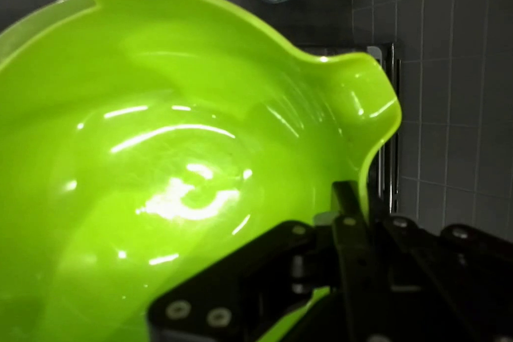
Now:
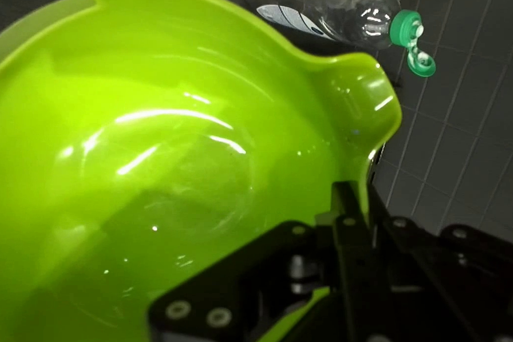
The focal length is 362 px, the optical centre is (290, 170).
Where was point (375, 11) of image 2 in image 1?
out of view
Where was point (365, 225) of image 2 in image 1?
on the gripper
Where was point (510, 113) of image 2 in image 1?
[507, 19]
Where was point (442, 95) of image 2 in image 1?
[440, 33]
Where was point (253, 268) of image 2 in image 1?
on the gripper
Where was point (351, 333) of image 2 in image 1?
on the gripper
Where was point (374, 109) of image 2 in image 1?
moved
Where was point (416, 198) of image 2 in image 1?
[445, 144]
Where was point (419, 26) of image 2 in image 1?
out of view
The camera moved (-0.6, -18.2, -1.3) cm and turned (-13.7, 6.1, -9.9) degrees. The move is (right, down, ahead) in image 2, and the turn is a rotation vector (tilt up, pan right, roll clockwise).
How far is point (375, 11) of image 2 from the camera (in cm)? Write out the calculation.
Match in image 1: out of view, so can't triangulate
Depth by eye ≈ 33.1 cm
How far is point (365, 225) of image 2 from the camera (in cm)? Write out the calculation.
Match in image 1: it moves with the camera, so can't triangulate
Depth by eye ≈ 12.6 cm
